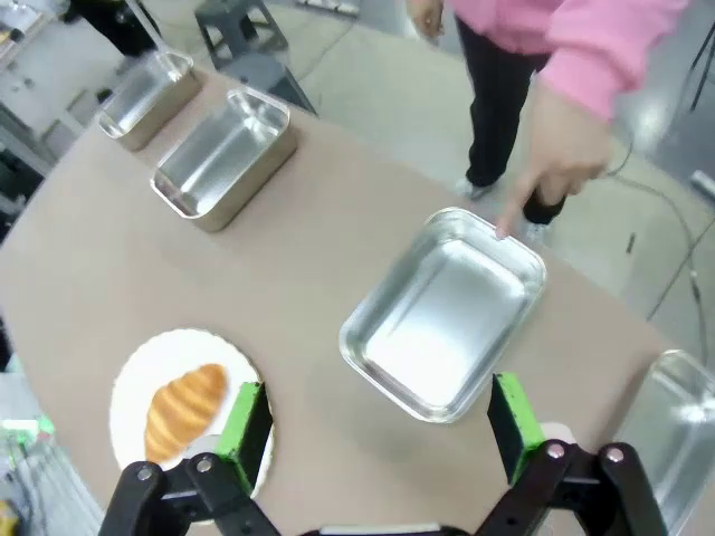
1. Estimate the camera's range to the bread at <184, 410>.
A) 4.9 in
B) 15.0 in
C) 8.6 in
B
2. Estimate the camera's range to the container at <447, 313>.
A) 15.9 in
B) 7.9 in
A
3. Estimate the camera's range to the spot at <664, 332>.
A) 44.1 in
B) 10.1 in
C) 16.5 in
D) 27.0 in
A
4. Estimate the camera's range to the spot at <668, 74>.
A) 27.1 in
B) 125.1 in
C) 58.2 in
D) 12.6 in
C
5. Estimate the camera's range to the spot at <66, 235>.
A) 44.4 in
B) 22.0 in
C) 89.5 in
B
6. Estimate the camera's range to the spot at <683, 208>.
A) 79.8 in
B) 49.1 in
B
